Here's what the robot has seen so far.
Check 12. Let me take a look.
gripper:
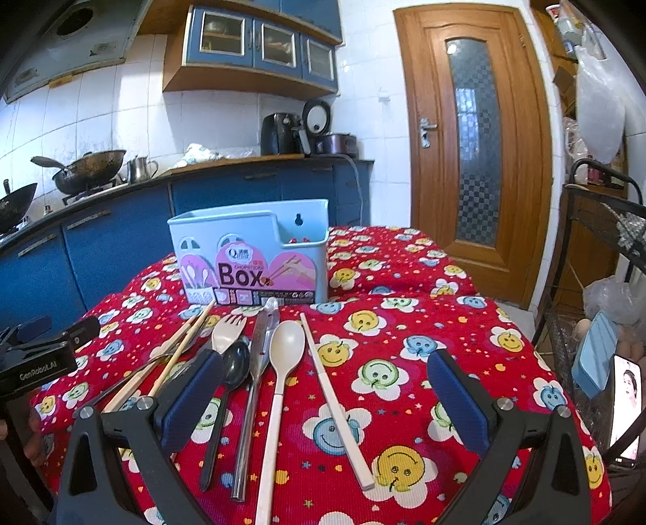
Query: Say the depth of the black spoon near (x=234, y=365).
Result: 16.8 centimetres
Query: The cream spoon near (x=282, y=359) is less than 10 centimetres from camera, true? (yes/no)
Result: no
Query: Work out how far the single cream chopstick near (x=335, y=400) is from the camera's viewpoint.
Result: 14.2 centimetres
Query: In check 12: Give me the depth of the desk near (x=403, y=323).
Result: 22.1 centimetres
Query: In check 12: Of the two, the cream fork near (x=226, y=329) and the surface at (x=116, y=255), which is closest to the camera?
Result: the cream fork near (x=226, y=329)
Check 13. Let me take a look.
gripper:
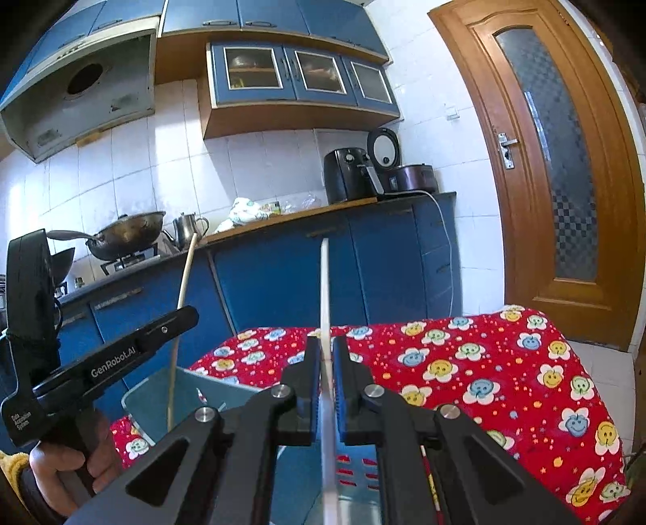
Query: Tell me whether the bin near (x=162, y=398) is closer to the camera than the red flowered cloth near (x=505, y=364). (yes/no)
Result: yes
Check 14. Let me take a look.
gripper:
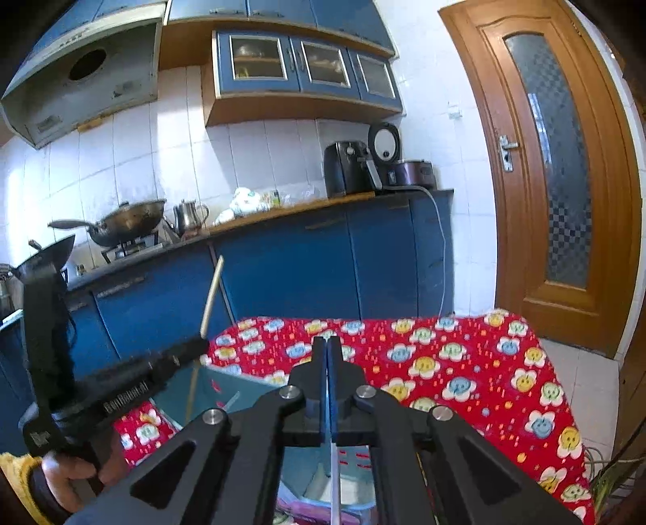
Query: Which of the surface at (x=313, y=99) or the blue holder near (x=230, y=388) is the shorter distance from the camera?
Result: the blue holder near (x=230, y=388)
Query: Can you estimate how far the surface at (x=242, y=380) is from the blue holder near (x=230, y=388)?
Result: 2.4 centimetres
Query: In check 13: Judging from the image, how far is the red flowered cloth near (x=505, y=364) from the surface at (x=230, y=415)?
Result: 28.0 centimetres
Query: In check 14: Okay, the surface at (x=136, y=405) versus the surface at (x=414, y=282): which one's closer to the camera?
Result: the surface at (x=136, y=405)
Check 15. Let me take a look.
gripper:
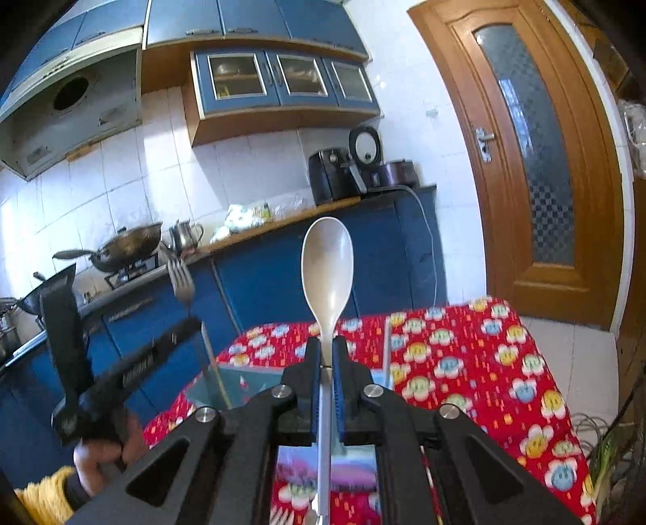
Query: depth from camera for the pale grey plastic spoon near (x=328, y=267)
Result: 14.4 centimetres
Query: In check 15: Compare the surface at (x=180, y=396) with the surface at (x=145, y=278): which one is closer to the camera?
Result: the surface at (x=180, y=396)
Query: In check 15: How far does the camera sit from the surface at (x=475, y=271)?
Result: 127.0 centimetres
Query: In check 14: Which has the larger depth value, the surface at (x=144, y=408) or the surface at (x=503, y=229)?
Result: the surface at (x=503, y=229)
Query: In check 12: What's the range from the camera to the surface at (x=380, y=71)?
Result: 112.5 centimetres
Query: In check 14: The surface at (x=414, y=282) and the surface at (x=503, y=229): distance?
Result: 56.5 centimetres
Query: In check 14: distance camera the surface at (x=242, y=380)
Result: 17.2 centimetres
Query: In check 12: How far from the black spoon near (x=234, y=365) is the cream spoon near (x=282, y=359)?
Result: 3.7 centimetres
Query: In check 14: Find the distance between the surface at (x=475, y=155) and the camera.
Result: 99.6 centimetres
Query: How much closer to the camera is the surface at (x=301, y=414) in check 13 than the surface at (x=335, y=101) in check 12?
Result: 133.7 centimetres
